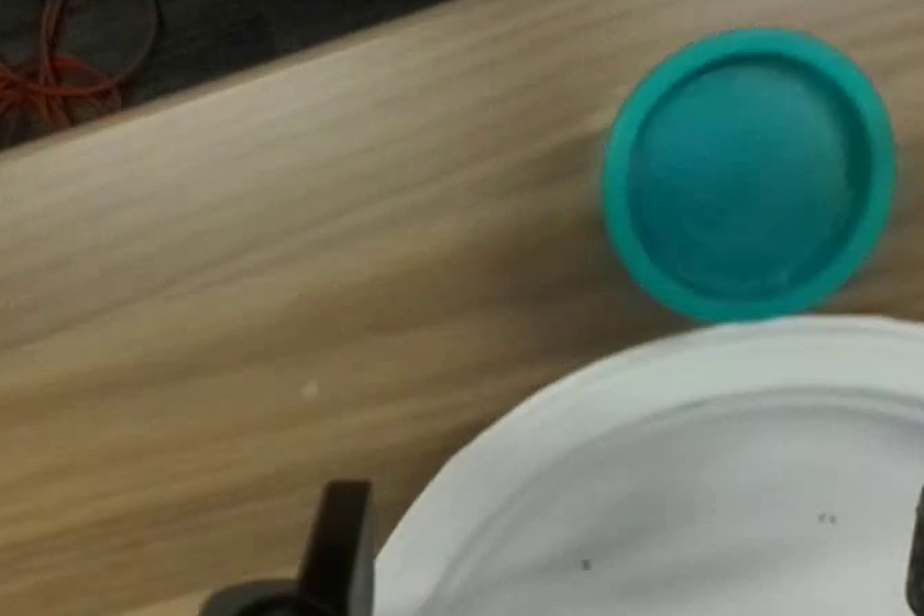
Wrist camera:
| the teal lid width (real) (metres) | 0.050 |
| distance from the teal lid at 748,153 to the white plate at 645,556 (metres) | 0.113 |
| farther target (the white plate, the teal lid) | white plate |
